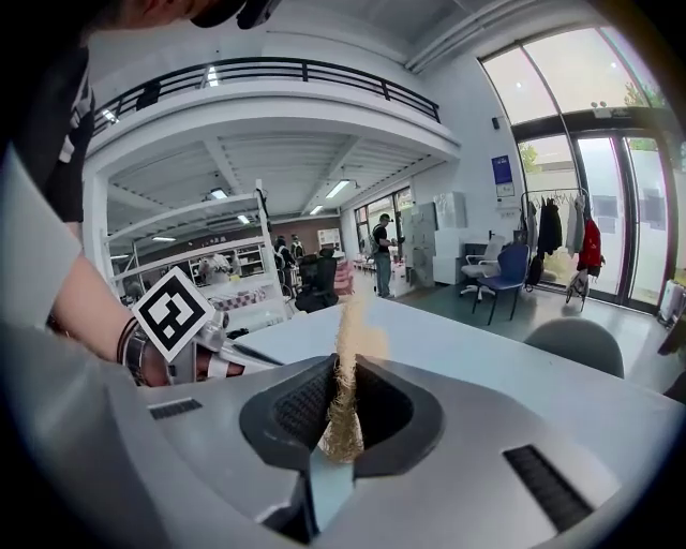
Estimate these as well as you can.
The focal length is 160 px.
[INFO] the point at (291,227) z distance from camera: 4397 millimeters
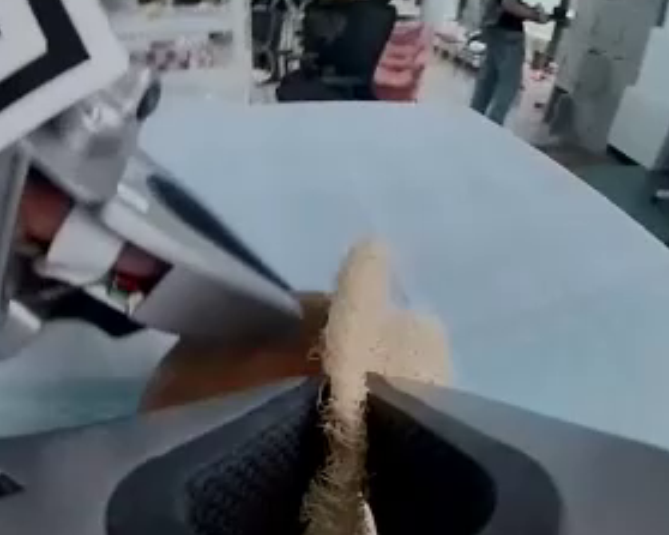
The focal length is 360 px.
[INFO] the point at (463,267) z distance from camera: 288 millimeters
